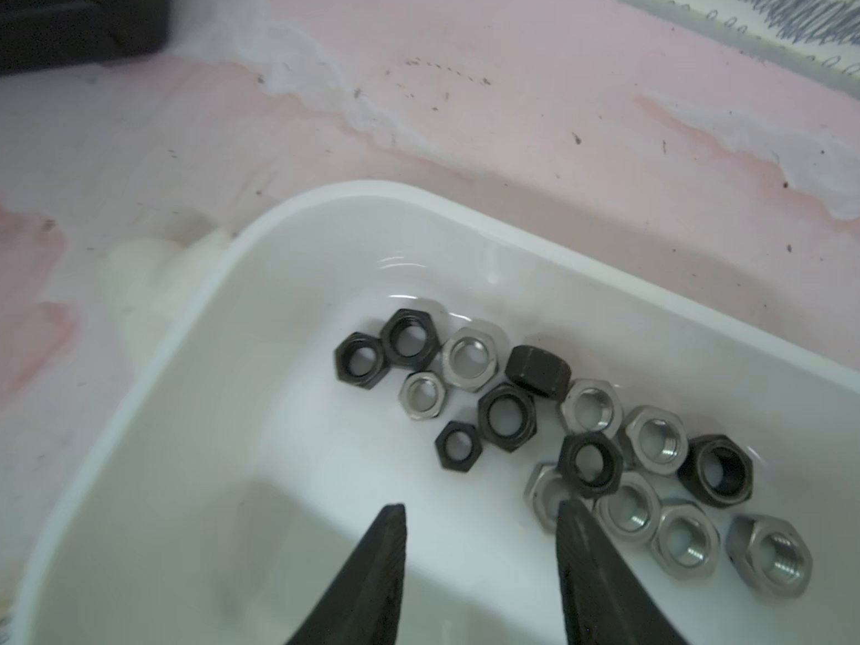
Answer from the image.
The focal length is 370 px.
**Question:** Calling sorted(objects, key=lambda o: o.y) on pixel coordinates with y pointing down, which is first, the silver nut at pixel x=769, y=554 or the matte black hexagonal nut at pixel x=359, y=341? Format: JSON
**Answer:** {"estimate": "the matte black hexagonal nut"}

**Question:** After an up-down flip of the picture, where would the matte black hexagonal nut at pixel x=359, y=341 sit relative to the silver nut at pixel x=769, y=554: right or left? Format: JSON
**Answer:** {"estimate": "left"}

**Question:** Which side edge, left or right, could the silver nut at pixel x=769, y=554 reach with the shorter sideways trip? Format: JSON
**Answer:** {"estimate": "right"}

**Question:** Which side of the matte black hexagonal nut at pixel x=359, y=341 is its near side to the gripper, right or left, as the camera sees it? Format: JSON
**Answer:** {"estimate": "right"}

